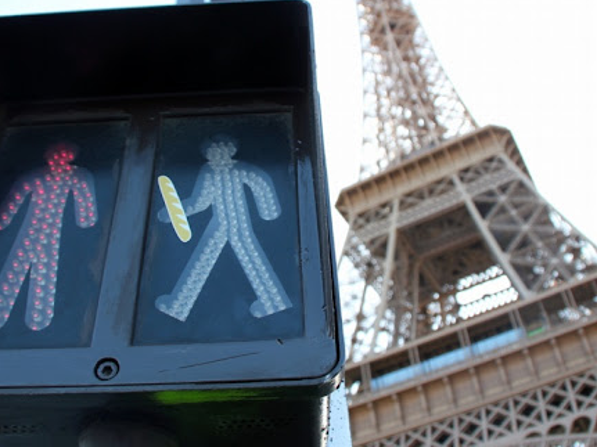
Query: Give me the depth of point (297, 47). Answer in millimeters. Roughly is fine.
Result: 1198 mm.
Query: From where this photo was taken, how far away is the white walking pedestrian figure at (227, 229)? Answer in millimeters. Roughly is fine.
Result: 1080 mm.
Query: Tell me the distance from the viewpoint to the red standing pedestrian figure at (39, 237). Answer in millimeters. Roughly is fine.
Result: 1087 mm.
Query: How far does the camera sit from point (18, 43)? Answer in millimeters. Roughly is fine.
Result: 1189 mm.
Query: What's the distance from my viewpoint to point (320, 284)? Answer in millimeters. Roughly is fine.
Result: 1014 mm.
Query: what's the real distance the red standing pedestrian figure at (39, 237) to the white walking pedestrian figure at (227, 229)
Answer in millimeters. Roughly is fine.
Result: 172 mm.
